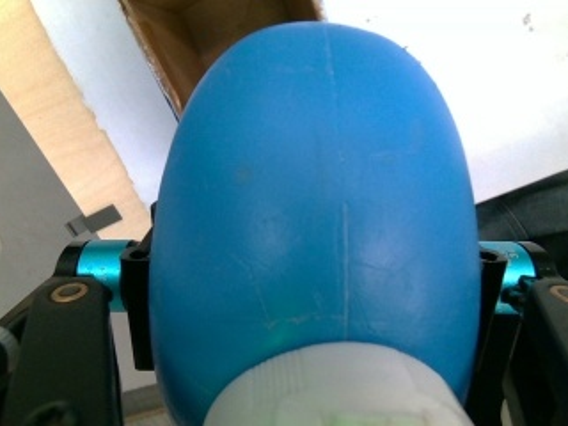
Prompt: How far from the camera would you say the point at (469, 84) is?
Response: Approximately 38.2 cm.

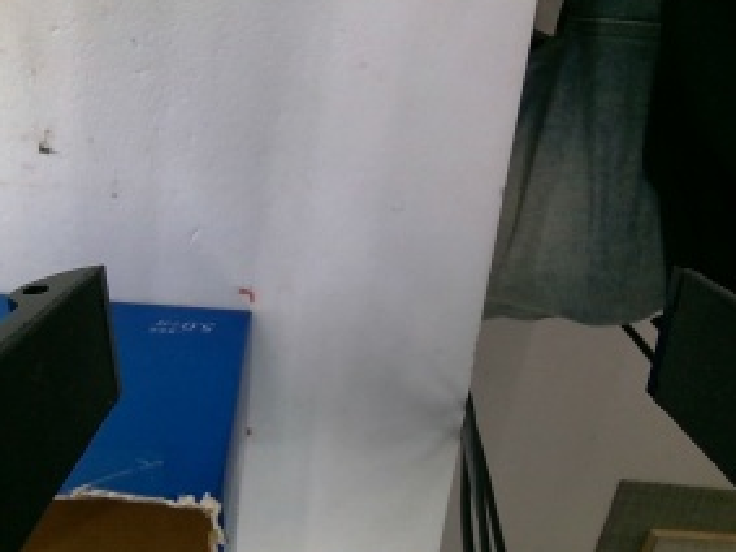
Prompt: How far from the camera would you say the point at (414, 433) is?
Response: Approximately 38.2 cm.

